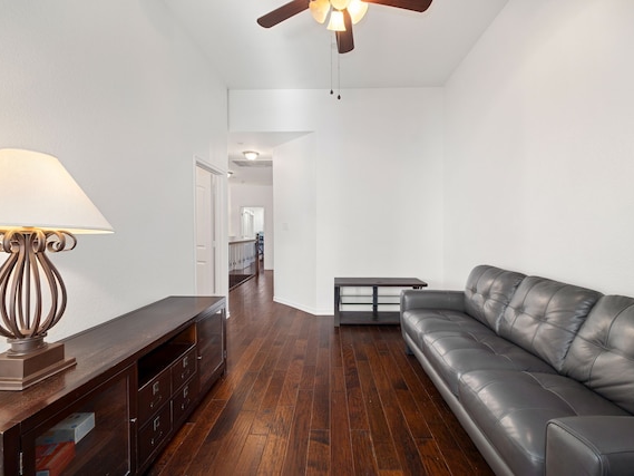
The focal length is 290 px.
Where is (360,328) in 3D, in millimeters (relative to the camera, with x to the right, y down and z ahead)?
(579, 1188, 3784)

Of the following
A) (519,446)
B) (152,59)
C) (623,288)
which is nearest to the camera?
(519,446)

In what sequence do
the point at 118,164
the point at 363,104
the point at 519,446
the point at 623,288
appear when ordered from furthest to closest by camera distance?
the point at 363,104 > the point at 118,164 > the point at 623,288 > the point at 519,446

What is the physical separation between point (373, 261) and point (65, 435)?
3.62 m

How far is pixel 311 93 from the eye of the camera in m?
4.22

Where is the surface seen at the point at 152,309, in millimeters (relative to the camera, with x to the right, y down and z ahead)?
(-1240, 539, 2221)

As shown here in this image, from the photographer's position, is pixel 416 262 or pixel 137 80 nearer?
pixel 137 80

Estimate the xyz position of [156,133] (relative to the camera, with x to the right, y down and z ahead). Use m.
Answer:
(-1.36, -0.89, 2.50)

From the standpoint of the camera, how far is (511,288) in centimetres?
223

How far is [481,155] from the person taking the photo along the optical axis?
309 centimetres

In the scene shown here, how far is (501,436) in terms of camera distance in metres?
1.17

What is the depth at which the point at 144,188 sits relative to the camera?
2.33 m

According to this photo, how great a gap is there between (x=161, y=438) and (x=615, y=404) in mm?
2276

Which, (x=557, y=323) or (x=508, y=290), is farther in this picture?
(x=508, y=290)

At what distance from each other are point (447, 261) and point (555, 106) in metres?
2.40

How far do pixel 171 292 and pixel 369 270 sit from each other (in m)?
2.62

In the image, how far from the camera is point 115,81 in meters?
2.03

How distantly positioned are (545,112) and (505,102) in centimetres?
61

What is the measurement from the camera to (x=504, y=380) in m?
1.42

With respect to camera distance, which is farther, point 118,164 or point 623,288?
point 118,164

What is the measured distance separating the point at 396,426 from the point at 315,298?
8.30 ft

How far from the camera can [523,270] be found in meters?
2.42

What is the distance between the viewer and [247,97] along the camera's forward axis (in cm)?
426
